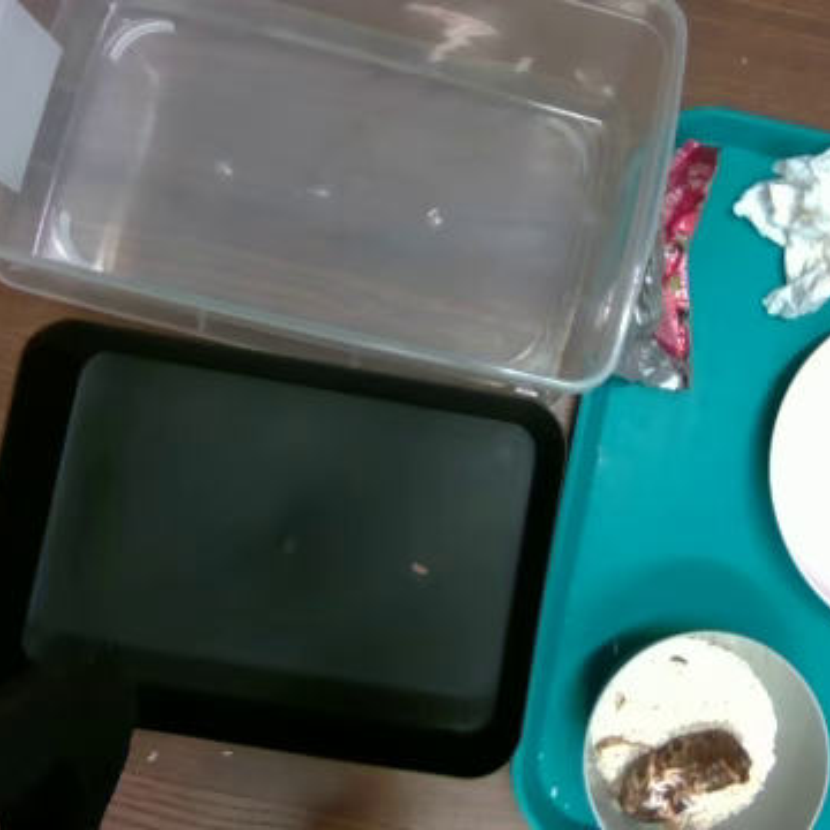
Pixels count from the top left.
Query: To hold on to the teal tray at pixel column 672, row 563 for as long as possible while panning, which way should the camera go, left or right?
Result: right
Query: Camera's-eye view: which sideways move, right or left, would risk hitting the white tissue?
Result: right
